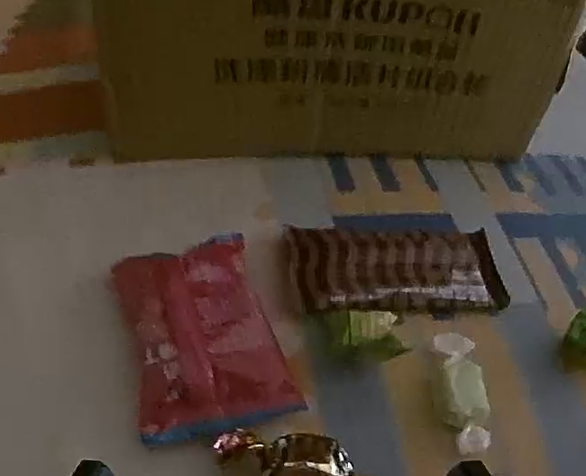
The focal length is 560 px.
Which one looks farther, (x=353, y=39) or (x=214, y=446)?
(x=353, y=39)

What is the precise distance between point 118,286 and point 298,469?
0.103 meters

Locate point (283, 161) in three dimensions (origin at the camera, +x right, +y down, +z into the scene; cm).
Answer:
(-0.5, -4.0, 28.6)

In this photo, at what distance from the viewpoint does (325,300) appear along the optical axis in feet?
0.710

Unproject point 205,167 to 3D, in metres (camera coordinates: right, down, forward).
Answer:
(-0.044, -0.036, 0.278)

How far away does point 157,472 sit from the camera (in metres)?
0.167

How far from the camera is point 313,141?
0.926 ft

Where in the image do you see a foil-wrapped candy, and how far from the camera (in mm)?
[305, 468], 153 mm

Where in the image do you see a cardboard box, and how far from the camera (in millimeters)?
[332, 8], 226 millimeters

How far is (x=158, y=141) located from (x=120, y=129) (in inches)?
0.81

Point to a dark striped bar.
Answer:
(391,271)

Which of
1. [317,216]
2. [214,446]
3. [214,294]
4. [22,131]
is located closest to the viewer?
[214,446]

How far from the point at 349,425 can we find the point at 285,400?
2.5 centimetres

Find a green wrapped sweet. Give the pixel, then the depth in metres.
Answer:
(360, 333), 0.191 metres

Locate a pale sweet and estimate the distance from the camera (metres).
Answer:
(458, 392), 0.188 metres

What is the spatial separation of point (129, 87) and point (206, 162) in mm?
59

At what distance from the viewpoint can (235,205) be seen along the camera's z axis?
0.855 feet

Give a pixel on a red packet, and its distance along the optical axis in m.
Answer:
(202, 347), 0.187 m

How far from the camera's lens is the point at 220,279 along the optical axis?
8.27 inches

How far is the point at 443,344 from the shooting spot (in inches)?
8.24

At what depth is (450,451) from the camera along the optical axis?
0.182 meters

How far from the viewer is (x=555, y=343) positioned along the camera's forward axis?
22.1cm

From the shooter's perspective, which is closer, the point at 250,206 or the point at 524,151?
the point at 250,206
